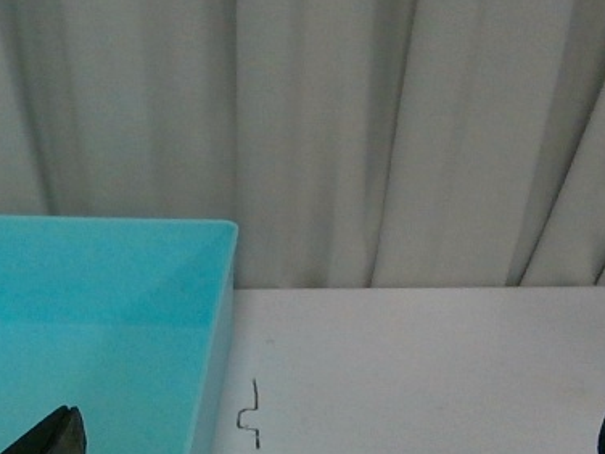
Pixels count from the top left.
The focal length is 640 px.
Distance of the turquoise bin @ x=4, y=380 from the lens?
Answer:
18.8in
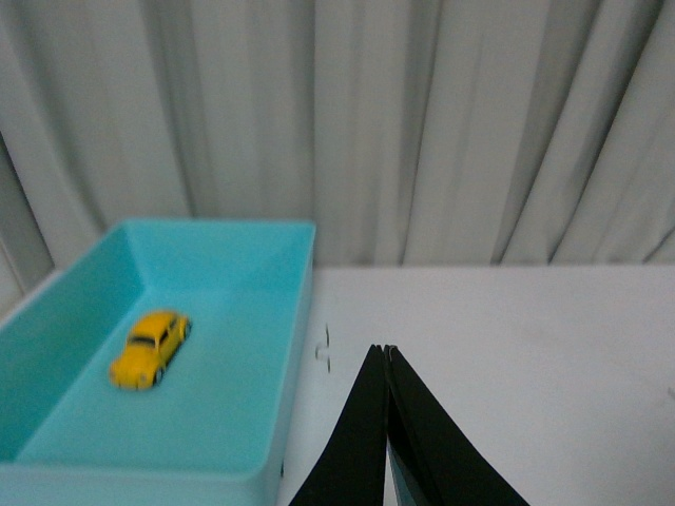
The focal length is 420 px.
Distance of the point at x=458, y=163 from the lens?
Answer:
20.7in
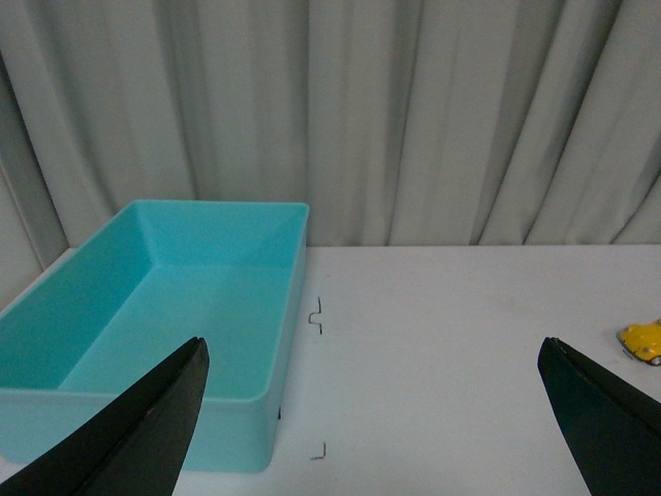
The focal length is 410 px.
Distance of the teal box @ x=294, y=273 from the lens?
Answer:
16.1in
